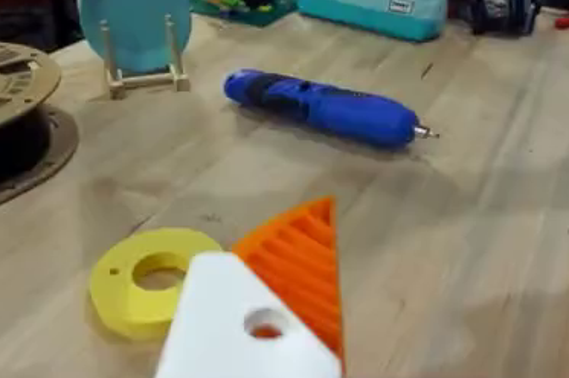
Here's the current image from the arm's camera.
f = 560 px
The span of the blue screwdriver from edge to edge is 44 millimeters.
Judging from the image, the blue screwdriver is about 224 millimeters long.
